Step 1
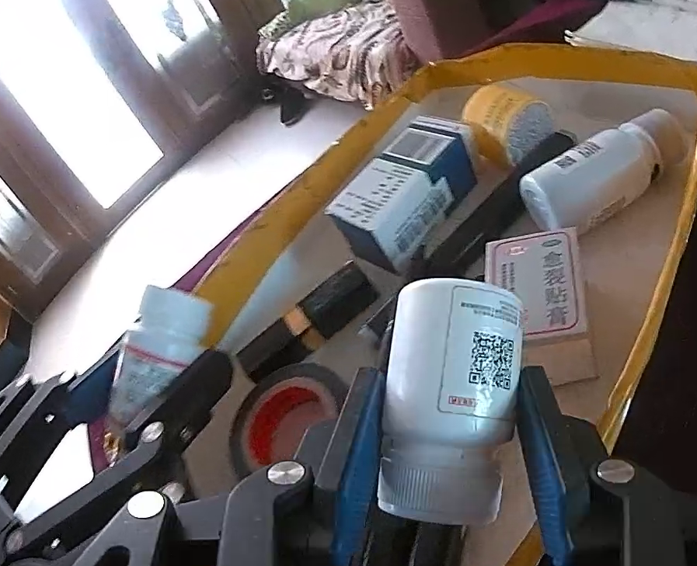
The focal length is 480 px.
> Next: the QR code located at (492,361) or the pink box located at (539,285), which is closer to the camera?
QR code
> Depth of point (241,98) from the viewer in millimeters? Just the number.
2875
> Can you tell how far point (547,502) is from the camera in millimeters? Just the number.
75
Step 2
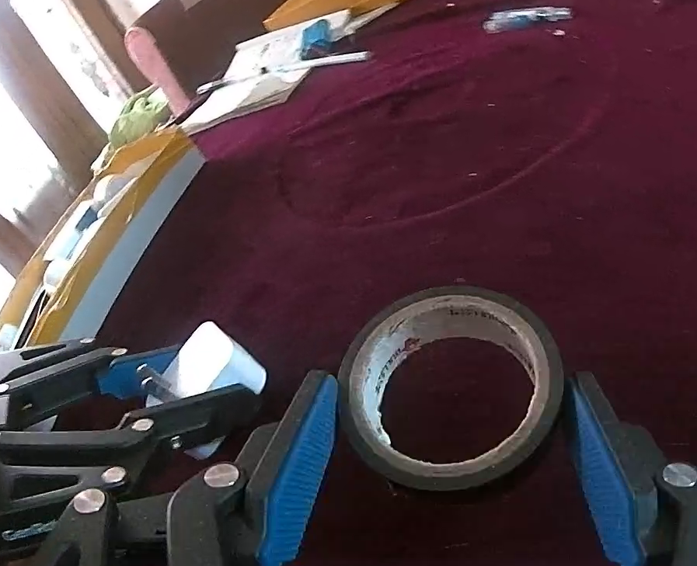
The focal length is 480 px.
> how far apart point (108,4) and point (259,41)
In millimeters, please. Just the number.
3197
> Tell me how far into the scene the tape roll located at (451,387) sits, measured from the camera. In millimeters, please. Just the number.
155
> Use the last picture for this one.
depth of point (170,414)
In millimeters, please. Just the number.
156
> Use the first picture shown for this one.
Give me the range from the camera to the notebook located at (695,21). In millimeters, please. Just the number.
234
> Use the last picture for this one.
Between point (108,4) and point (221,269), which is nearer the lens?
point (221,269)
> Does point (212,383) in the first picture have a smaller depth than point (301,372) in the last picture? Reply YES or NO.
YES
